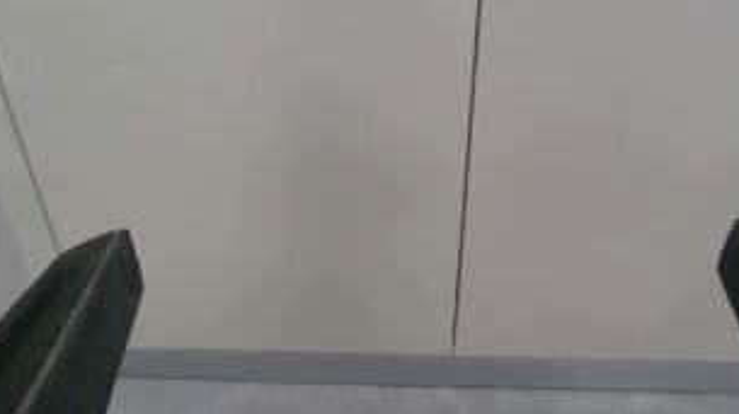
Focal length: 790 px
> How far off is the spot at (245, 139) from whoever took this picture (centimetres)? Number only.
72.3
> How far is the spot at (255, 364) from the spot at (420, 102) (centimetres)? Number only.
45.7
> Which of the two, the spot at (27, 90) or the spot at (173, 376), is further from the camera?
spot at (173, 376)
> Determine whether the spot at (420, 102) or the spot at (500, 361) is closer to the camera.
spot at (420, 102)
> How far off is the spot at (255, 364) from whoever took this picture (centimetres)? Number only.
99.3
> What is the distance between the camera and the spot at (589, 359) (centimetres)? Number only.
88.2
